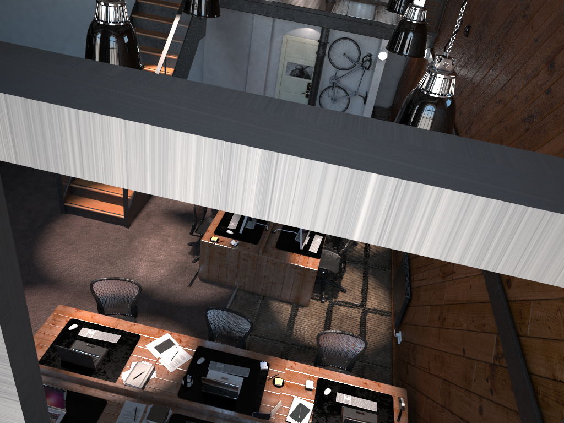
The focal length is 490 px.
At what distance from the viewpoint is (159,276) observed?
7399mm

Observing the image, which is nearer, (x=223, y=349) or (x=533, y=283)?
(x=533, y=283)

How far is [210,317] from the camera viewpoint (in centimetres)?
568

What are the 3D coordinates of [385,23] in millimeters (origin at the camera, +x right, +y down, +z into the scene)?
(1993, -3630, 9427)

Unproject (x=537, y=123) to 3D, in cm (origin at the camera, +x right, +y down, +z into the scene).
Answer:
(200, -69, 381)

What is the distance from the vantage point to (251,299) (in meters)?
7.30

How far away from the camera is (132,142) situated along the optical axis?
364 mm

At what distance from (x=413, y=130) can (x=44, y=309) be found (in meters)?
7.12

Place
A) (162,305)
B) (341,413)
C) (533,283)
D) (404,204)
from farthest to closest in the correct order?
(162,305)
(341,413)
(533,283)
(404,204)

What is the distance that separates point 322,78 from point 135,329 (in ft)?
26.2

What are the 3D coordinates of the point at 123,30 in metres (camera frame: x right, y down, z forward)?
(-1.15, -1.32, 3.54)

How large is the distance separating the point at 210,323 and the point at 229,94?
18.2ft

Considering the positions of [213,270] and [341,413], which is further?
[213,270]

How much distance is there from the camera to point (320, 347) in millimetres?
5656

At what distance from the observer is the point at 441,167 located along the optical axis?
1.20 feet

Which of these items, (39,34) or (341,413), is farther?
(39,34)

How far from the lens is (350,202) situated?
358mm

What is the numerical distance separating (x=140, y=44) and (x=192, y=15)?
4.12 metres

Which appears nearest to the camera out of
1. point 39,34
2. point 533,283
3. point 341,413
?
point 533,283

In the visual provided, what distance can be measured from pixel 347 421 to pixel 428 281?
207 cm

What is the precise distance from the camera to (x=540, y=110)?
381 centimetres

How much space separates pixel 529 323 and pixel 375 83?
847 cm

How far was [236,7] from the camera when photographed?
9.87m
